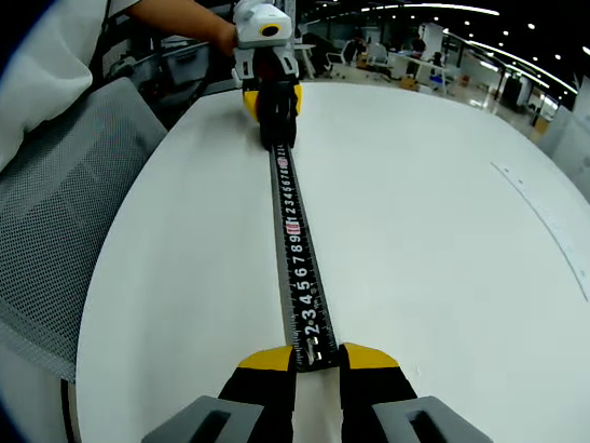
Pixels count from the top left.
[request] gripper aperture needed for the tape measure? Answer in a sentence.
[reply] A gripper closing on the tape measure needs an opening of about 27 mm.
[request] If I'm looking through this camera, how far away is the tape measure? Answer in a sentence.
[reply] From the viewpoint of this photo, the tape measure is 136 mm away.
